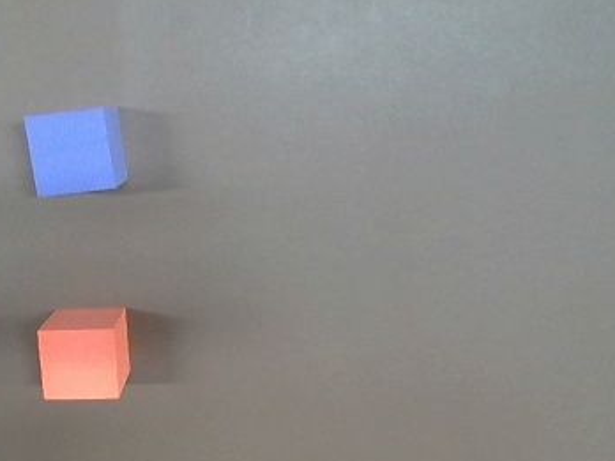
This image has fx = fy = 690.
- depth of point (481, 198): 59.5 cm.
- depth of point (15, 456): 60.2 cm.
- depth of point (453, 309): 61.3 cm.
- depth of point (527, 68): 57.6 cm.
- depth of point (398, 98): 57.1 cm.
